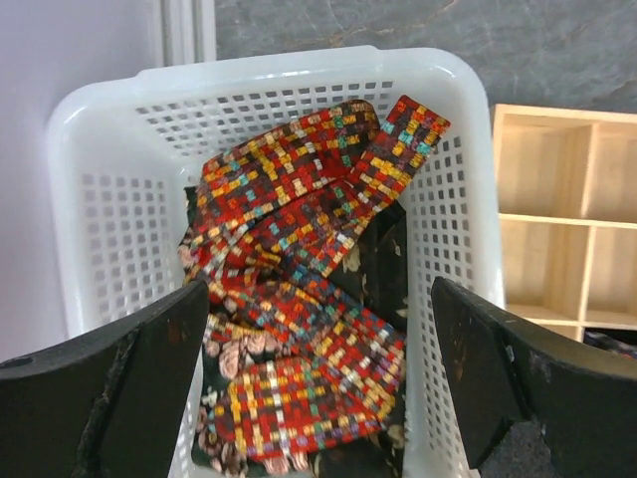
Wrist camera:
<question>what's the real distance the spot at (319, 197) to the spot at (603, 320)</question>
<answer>Roughly 23.7 cm in a straight line.</answer>
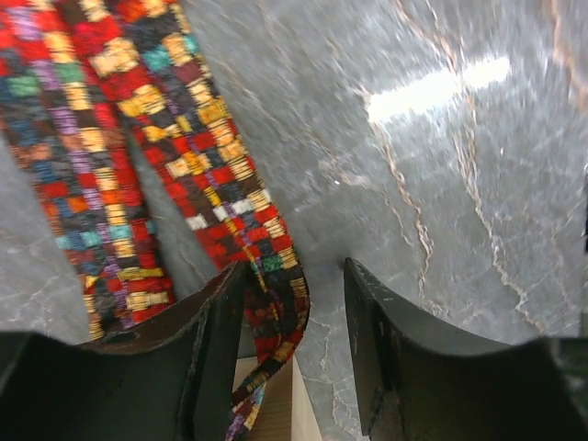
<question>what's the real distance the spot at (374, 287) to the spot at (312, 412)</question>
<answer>Roughly 12.2 cm in a straight line.</answer>
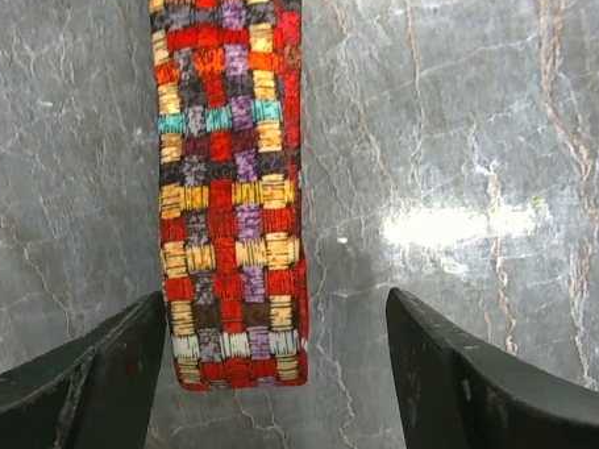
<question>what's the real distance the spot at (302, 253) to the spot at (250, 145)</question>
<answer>Roughly 3.0 cm in a straight line.</answer>
